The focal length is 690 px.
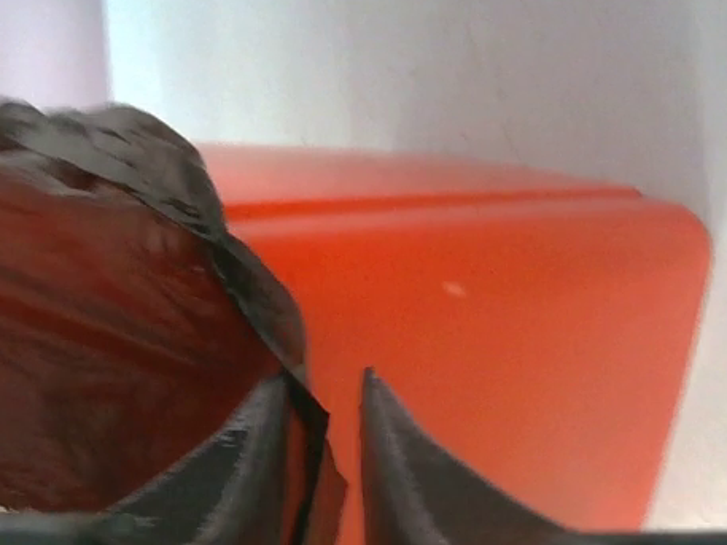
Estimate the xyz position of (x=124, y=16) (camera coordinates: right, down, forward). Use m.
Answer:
(-0.275, -0.294, 0.788)

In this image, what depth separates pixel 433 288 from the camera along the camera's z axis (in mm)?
208

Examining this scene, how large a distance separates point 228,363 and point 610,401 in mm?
215

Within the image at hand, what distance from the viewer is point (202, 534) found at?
66 millimetres

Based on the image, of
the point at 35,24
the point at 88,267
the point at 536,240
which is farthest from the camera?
the point at 35,24

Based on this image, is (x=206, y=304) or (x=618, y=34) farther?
(x=618, y=34)

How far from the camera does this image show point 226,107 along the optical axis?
0.661 metres

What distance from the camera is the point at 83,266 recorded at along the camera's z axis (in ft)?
0.494

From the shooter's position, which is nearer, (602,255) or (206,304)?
(206,304)

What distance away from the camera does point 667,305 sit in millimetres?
333

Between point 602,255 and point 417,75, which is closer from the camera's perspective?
point 602,255

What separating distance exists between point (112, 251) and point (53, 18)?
2.703ft

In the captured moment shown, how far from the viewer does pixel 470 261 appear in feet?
0.724

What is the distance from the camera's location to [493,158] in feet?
1.467

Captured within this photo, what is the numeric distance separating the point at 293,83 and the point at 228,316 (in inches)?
18.17

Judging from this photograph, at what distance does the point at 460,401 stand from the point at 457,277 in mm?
42

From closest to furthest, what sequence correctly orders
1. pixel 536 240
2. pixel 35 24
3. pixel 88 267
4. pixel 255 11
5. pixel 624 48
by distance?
pixel 88 267 → pixel 536 240 → pixel 624 48 → pixel 255 11 → pixel 35 24

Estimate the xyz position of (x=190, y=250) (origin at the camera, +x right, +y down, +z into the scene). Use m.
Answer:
(-0.040, -0.005, 0.155)

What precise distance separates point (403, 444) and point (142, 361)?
0.075m

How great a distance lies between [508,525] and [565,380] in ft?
0.701

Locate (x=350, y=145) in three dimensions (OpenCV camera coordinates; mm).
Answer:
(-11, -99, 544)

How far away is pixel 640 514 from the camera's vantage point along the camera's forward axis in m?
0.387

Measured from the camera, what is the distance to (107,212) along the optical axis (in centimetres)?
15.3
